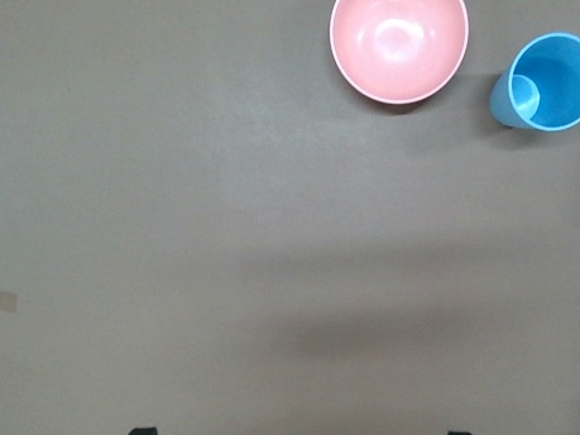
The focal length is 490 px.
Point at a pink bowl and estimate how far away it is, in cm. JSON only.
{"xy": [399, 18], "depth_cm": 50.4}
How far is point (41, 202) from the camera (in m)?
0.557
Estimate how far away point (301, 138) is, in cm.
54.2
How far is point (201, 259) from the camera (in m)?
0.567
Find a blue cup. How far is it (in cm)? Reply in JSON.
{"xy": [547, 91], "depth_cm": 50.8}
